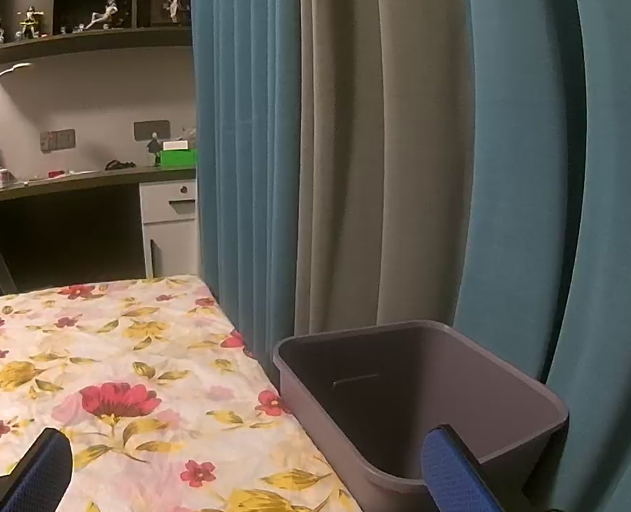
(1) I'd like to know which is nearer the camera: the surface at <136, 233> or the surface at <204, 180>.
Solution: the surface at <204, 180>
(2) Kindly provide the distance between the surface at <150, 148> and the surface at <608, 277>. I need it in feet. Roughly is fine.
Solution: 6ft
(3) How far is the surface at <207, 247> from the surface at <49, 69>? I need it in feet. Roughly is fine.
Solution: 4ft
